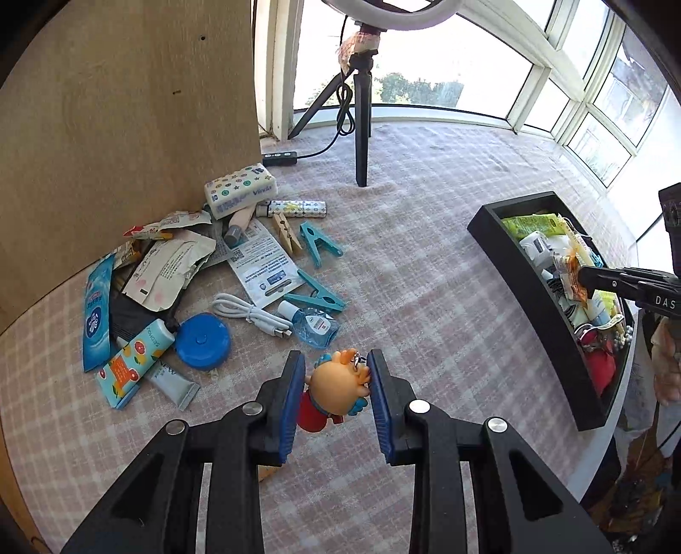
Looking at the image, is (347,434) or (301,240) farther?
(301,240)

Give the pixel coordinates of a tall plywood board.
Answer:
(127, 127)

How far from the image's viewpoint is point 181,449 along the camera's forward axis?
0.056m

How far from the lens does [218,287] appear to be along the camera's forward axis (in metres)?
0.233

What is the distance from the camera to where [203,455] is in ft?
0.205

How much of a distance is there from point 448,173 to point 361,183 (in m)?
0.183

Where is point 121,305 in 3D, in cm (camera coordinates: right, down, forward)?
(-20.6, 1.5, 18.8)

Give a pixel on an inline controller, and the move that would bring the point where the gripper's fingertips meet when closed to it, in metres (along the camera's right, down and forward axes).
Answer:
(280, 158), offset (-0.077, -0.215, 0.191)

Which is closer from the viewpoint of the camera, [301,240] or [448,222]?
[301,240]

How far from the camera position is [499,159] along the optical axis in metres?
0.484

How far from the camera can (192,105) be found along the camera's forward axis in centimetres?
18.3

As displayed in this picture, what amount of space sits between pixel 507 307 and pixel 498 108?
80.4 centimetres

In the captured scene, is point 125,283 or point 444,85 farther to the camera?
point 444,85

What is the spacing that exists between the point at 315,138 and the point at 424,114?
31.1 cm

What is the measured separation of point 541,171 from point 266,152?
75.0 cm

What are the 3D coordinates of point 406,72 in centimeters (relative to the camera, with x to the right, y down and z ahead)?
(15.0, -46.4, 40.2)

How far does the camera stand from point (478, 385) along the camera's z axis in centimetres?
22.2

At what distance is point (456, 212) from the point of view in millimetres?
339

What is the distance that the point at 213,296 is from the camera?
0.229 meters
